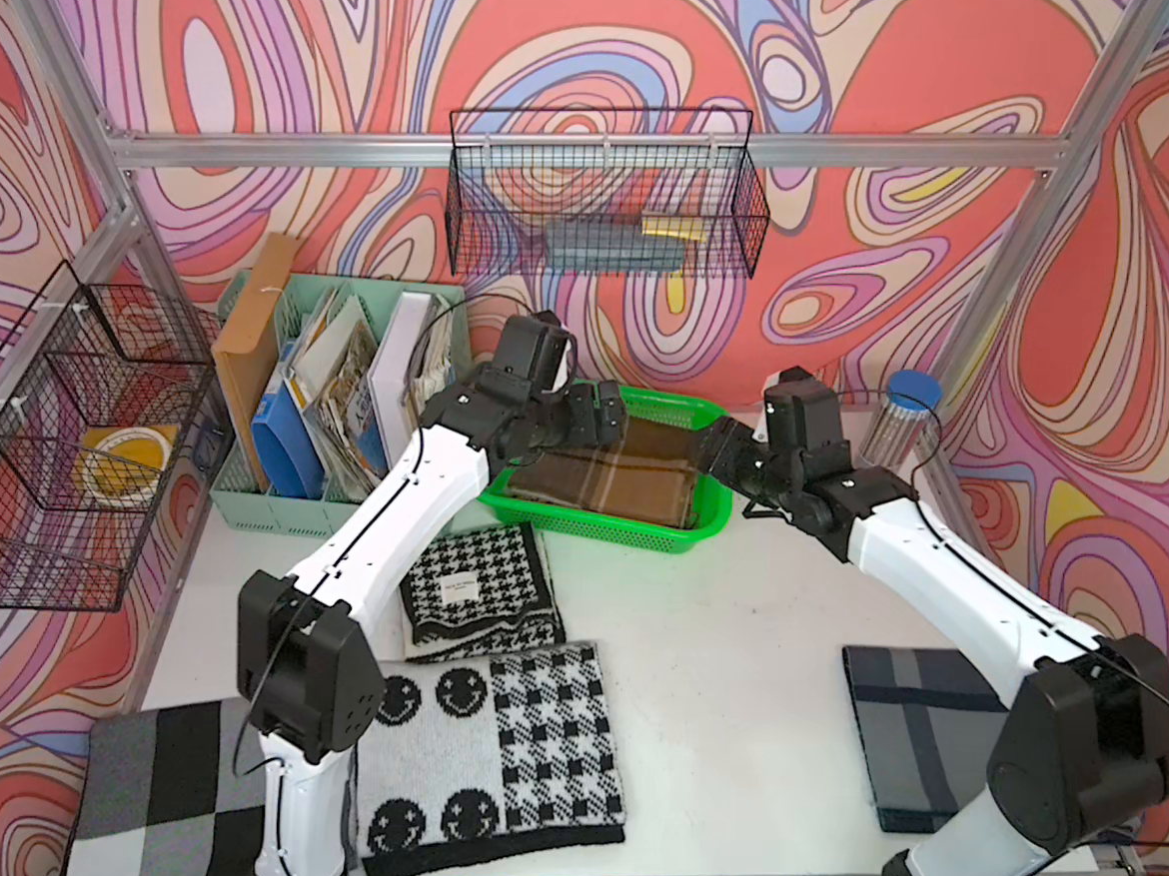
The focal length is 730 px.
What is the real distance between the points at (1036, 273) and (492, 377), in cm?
81.2
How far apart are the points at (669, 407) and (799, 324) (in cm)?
24.0
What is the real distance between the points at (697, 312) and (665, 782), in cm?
67.8
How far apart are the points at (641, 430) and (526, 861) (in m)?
0.617
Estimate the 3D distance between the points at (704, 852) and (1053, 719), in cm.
48.3
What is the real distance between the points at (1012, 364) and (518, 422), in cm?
81.8
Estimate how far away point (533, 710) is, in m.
0.859
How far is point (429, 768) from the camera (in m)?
0.819
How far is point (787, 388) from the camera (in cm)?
70.6
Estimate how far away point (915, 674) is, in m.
0.910
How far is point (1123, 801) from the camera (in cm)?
46.3
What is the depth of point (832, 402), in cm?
65.5
